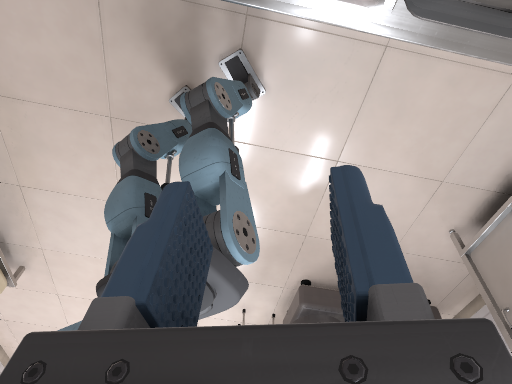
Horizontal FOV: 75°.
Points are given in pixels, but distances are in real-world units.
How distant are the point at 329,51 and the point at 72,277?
8.164ft

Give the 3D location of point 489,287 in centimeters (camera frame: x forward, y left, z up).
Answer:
(171.8, -121.0, -49.5)

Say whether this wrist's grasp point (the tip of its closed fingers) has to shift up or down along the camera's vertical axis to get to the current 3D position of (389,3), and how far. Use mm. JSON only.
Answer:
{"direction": "up", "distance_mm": 305}

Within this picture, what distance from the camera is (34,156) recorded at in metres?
1.879

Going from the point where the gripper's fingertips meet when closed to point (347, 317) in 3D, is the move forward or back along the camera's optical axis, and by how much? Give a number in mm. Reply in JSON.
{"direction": "back", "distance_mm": 37}

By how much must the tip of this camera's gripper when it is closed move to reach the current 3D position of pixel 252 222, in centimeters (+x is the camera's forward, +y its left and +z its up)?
(72.4, 1.3, -7.1)

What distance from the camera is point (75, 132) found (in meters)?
1.762

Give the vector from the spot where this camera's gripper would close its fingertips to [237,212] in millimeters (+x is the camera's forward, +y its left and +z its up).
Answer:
(664, 48, -41)

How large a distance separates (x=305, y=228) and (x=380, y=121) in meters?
0.820

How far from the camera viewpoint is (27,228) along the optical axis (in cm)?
227.7

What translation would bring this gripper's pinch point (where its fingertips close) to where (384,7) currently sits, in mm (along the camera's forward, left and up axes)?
(395, -200, 300)

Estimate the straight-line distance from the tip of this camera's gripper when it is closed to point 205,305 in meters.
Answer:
0.665

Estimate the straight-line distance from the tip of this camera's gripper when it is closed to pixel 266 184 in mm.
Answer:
1784

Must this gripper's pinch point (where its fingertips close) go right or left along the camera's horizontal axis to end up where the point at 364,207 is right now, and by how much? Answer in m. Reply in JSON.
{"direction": "right", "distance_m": 0.028}

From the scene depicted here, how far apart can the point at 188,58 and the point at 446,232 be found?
1.820m

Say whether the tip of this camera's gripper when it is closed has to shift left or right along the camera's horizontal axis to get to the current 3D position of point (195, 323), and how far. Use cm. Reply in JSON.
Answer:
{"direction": "left", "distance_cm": 2.5}

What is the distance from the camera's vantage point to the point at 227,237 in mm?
728

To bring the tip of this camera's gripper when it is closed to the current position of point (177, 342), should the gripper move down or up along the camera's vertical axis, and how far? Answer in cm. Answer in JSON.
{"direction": "down", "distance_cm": 2.2}

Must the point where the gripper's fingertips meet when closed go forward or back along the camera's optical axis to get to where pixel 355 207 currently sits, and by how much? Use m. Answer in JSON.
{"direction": "back", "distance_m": 0.035}

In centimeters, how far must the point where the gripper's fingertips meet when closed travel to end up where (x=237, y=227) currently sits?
64.1
